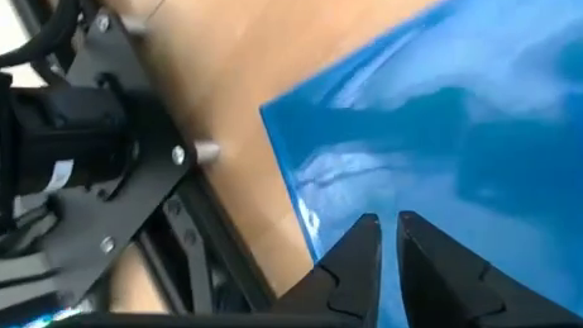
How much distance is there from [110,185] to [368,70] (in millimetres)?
191

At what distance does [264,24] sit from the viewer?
22.8cm

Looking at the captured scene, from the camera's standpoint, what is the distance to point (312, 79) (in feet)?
0.687

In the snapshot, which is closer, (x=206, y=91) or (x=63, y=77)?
(x=206, y=91)

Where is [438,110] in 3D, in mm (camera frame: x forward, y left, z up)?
(171, -64, 23)

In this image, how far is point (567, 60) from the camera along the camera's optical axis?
0.455 ft

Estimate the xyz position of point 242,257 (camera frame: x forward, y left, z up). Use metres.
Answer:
(0.255, 0.029, -0.057)

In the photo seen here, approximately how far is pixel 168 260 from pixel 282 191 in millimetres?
104

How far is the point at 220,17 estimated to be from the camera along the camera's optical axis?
0.248m

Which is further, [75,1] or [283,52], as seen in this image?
[75,1]

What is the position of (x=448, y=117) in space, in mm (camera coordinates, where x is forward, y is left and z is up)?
(168, -67, 20)

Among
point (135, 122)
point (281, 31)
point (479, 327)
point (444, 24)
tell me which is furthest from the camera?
point (135, 122)

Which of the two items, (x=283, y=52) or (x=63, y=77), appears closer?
(x=283, y=52)

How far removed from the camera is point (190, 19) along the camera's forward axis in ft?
0.866

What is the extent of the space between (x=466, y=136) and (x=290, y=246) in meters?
0.119

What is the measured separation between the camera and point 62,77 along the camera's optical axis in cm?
31.4

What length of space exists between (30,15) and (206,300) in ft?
0.902

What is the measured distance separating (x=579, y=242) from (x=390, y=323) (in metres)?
0.093

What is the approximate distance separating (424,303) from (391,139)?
12.0 cm

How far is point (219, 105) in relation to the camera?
0.847 ft

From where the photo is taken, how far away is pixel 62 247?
13.71 inches

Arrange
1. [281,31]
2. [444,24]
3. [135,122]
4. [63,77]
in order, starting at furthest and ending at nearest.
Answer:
[63,77], [135,122], [281,31], [444,24]

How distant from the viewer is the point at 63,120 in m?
0.231
